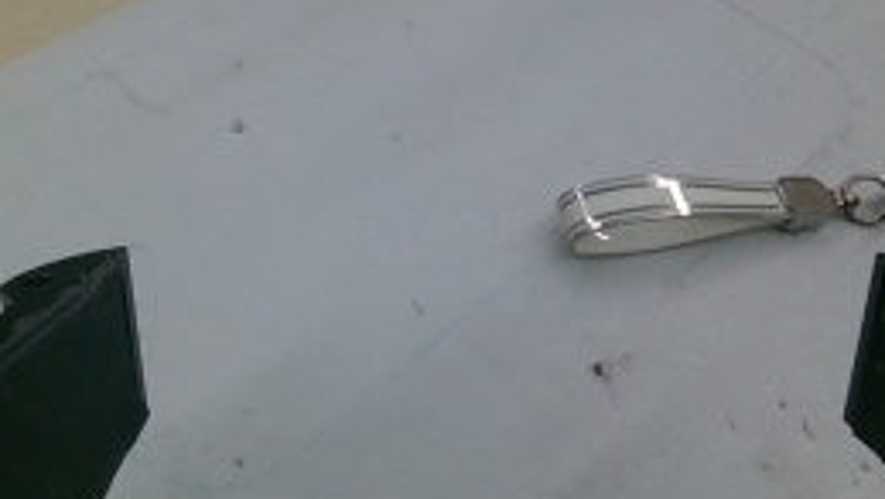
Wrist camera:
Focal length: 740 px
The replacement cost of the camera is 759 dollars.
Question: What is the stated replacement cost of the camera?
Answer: 759 dollars

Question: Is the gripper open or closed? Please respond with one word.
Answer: Open

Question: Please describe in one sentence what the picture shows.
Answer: A white strap with dark lines and a metal clasp and ring lies on a pale, marked surface, with the dark fingers of a gripper visible at the left and right edges.

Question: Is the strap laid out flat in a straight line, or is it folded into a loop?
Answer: Folded into a loop

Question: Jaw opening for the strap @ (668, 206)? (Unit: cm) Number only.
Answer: 2.0

